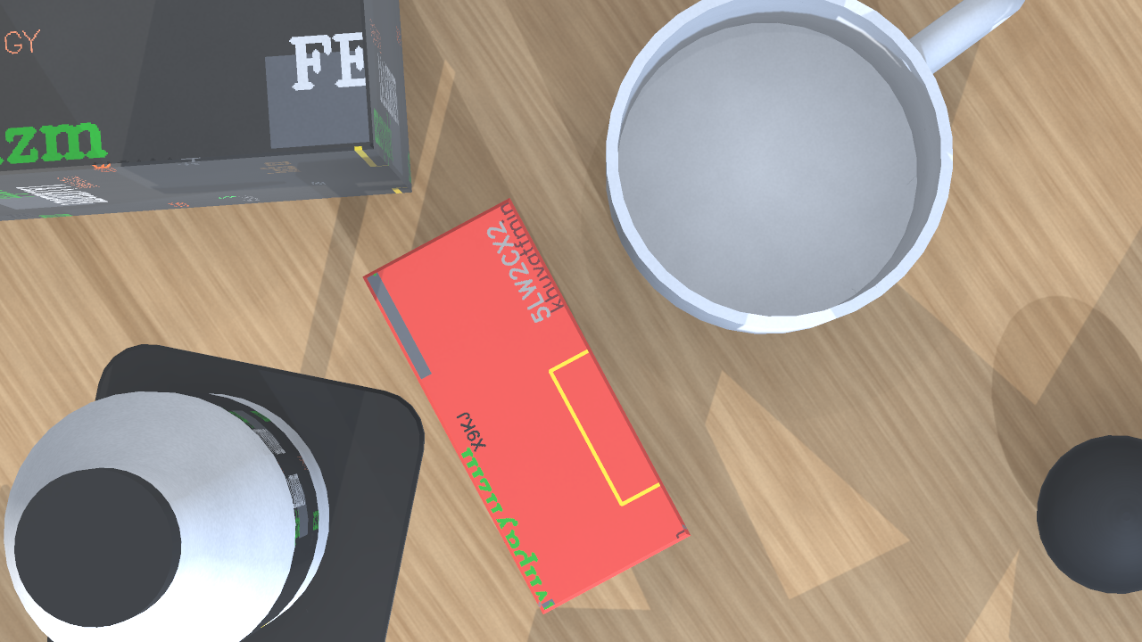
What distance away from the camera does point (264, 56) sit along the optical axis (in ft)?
3.204

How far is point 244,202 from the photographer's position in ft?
3.836

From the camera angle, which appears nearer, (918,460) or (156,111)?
(156,111)

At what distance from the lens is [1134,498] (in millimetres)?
1130

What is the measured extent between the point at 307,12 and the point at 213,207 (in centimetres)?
20.6

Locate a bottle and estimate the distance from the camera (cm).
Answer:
(165, 520), 80.9 cm

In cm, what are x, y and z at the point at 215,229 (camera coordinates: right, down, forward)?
(-9.8, -2.5, 117.6)

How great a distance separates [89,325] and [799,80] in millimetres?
206

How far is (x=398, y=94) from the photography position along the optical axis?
1129 millimetres

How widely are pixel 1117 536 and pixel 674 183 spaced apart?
0.155 m

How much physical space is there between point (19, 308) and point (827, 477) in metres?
0.227

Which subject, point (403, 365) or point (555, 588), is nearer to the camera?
point (555, 588)

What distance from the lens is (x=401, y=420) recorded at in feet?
3.411

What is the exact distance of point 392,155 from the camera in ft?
3.503

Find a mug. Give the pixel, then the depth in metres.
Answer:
[784, 155], 1.171 metres

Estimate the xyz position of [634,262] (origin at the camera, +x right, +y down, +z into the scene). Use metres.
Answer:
(0.017, -0.016, 1.155)

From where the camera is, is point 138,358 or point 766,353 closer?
point 138,358

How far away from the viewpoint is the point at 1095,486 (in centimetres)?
113.3

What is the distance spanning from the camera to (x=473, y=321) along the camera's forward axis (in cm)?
99.1
